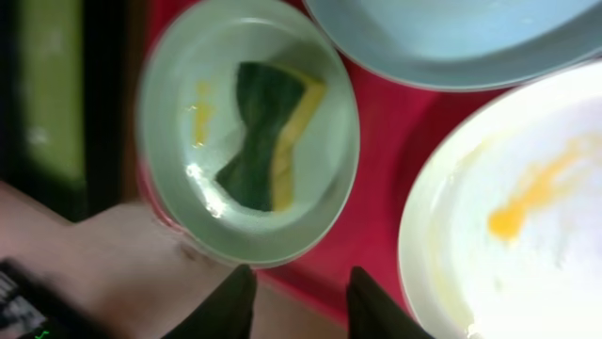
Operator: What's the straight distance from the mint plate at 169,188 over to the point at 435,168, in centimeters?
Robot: Looks like 20.7 centimeters.
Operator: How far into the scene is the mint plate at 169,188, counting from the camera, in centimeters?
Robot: About 25.9 centimeters from the camera.
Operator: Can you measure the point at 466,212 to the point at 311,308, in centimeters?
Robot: Just about 13.3 centimeters.
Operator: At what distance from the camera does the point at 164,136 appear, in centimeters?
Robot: Its depth is about 26.1 centimeters.
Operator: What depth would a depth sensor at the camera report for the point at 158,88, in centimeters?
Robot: Its depth is about 25.0 centimeters.
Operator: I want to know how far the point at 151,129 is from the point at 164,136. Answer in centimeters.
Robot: Around 1.1 centimeters, point to point.
